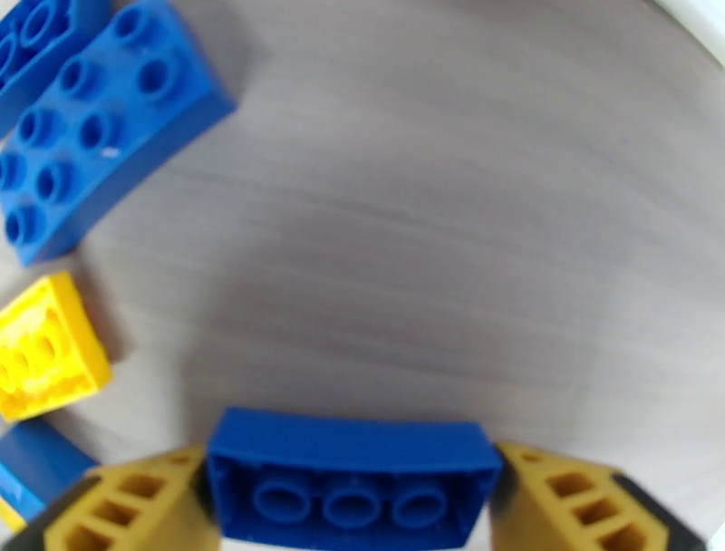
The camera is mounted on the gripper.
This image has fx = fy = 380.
The distance between the camera and pixel [518, 294] comes out to 8.7 centimetres.
The distance between the camera and pixel [188, 346] comes out to 8.6 centimetres.
The distance between the camera and the blue brick at [352, 453] comes out to 7.3 centimetres.
The distance between the camera and pixel [384, 11] comes out to 7.1 centimetres.
The distance between the camera and pixel [604, 43] comes out to 7.3 centimetres.
The distance between the camera and pixel [220, 465] comes out to 7.1 centimetres.
Given pixel [210, 410] and pixel [604, 475], the farther one from the lens is pixel [210, 410].
